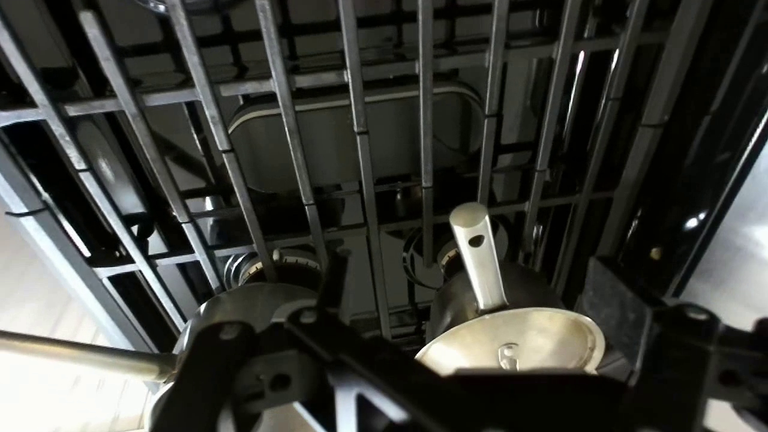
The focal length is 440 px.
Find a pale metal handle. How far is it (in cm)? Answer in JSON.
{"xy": [470, 221], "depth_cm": 26.1}
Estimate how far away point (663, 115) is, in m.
0.368
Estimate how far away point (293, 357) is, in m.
0.111
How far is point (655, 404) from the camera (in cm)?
7.5
